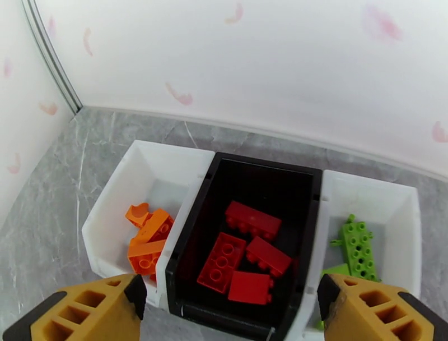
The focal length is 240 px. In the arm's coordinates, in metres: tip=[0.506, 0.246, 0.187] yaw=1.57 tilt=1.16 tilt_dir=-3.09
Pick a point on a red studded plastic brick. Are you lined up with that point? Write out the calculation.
Red studded plastic brick: pixel (226, 254)
Where the gripper would land if it went straight down: (250, 313)
Error right in the picture: about -0.023 m
Error up in the picture: about 0.065 m
Picture right, in the arm's axes = (cos(yaw), sin(yaw)) = (cos(1.57), sin(1.57)) = (0.001, 1.000)
Picture up, in the arm's axes = (-sin(yaw), cos(yaw)) = (-1.000, 0.001)
Move = error right * picture right + error up * picture up = -0.023 * (0.001, 1.000) + 0.065 * (-1.000, 0.001) = (-0.065, -0.023) m
Goal = tip + move = (0.506, 0.246) + (-0.065, -0.023) = (0.441, 0.223) m
Distance to move = sqrt((-0.065)^2 + (-0.023)^2) = 0.069 m
Lined up (within 0.02 m)? 0.069 >= 0.02, so no
